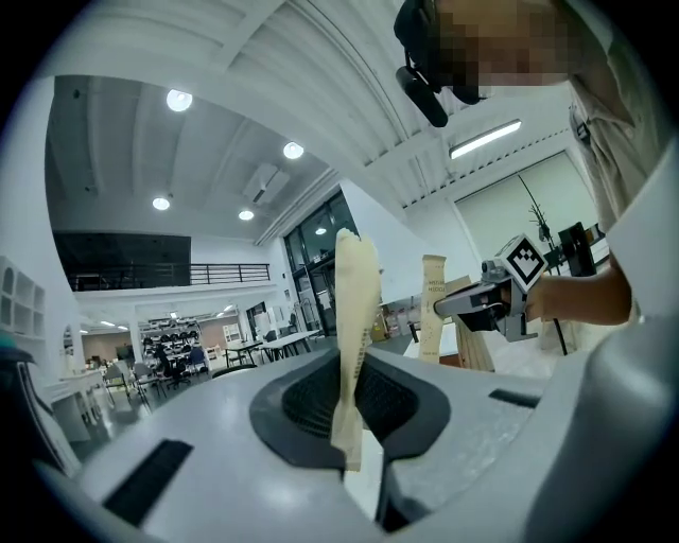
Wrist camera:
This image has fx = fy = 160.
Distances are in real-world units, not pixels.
the point at x=466, y=344 / the point at x=431, y=180 distance: 3.0 metres.
the point at x=480, y=186 camera depth: 2.6 metres.
range to the point at x=336, y=160: 1.5 metres.
